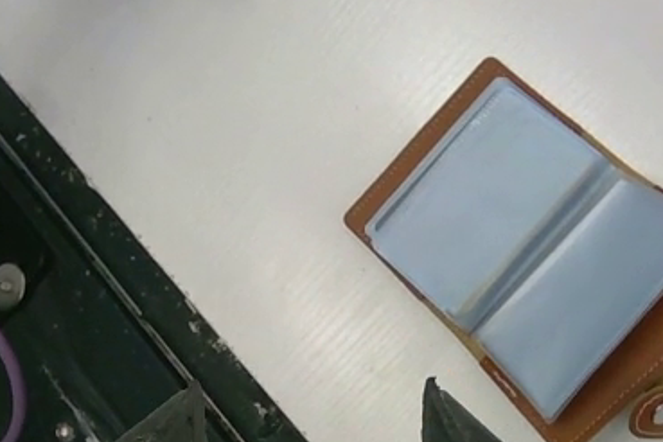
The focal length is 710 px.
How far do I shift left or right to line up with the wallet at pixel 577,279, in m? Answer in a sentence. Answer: The lateral move that lines the hand up with the wallet at pixel 577,279 is 0.103 meters to the right.
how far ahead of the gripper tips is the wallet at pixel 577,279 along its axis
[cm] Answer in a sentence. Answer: Along where the gripper points, the separation between its tips and the wallet at pixel 577,279 is 11.3 centimeters.
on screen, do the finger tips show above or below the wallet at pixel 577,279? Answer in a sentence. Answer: The finger tips appear below the wallet at pixel 577,279 in the image.
